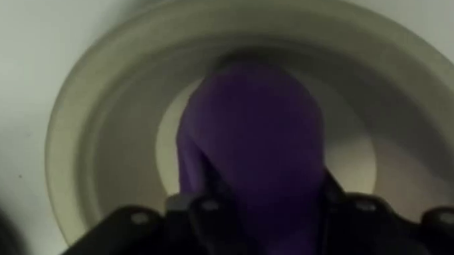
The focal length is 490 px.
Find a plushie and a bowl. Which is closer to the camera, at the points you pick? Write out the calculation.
Plushie: pixel (255, 122), depth ≈ 14.7 cm
Bowl: pixel (69, 150), depth ≈ 18.1 cm
Comparison: 14.7 < 18.1
Closer: plushie
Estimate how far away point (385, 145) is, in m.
0.179
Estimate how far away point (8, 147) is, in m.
0.242
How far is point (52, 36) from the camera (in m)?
0.205
